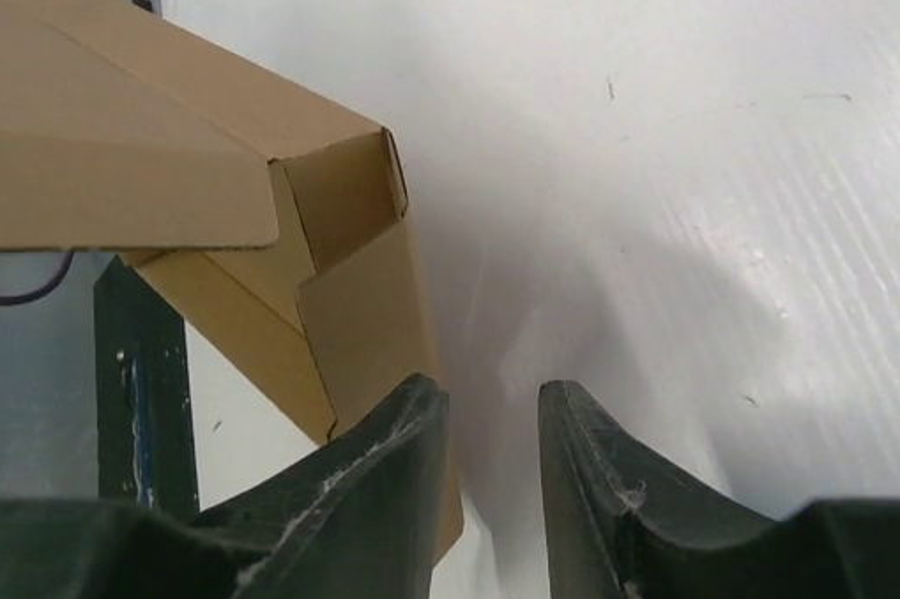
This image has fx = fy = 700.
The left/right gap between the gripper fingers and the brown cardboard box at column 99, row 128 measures 0.07 metres to the left.
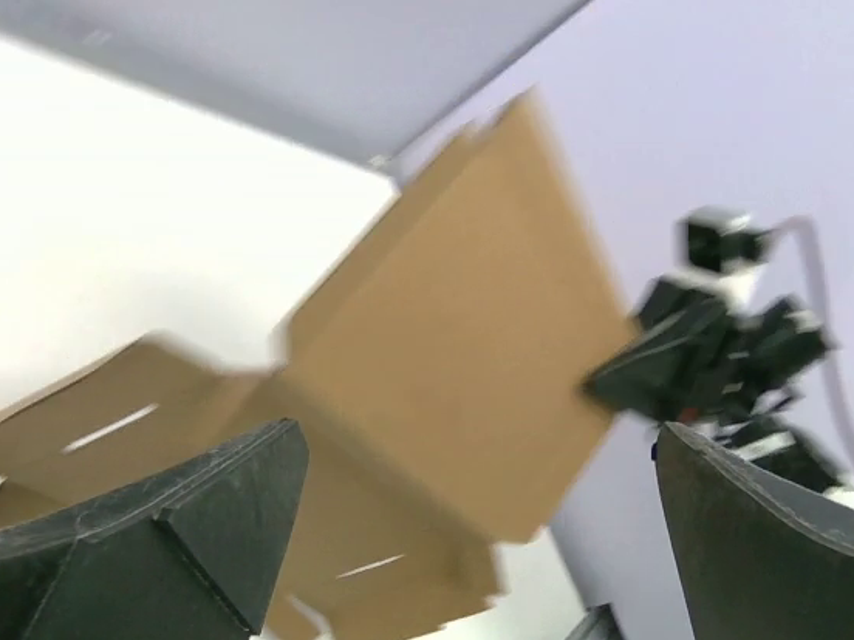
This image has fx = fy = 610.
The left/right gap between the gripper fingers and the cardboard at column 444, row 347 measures 0.02 metres to the left.
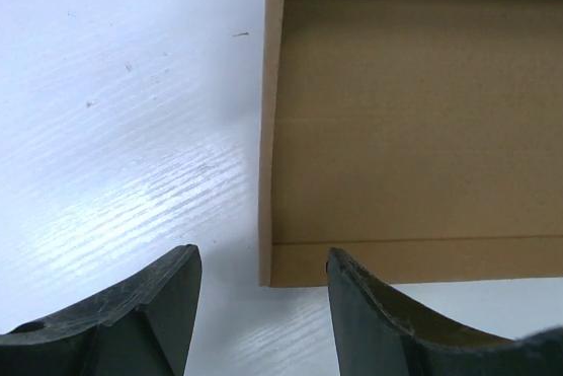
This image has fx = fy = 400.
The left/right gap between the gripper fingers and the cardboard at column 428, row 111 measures 0.07 metres to the right.
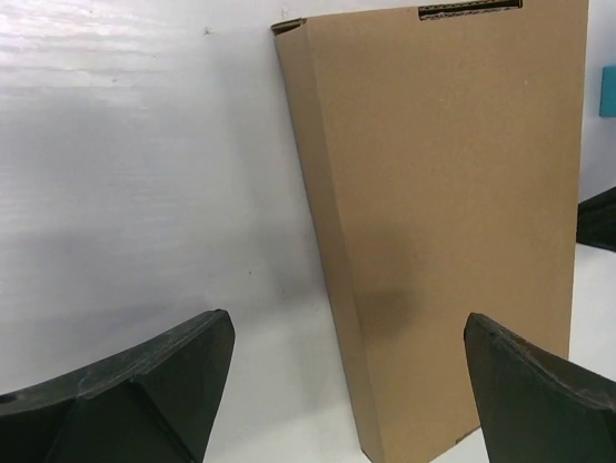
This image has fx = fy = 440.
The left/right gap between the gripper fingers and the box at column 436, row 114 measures 0.03 metres to the right.
